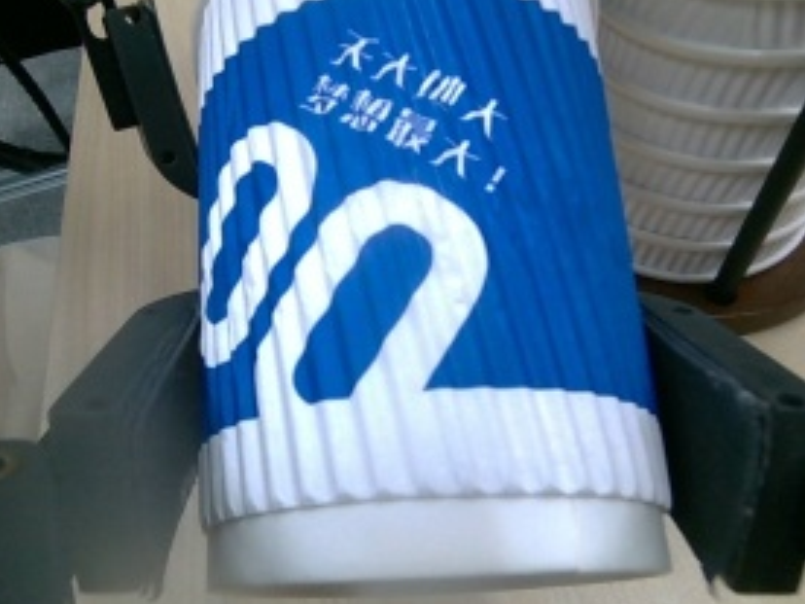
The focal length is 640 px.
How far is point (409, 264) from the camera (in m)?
0.063
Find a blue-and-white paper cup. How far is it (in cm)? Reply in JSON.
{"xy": [433, 447], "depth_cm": 5.8}
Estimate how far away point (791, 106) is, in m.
0.142
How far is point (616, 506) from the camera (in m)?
0.061
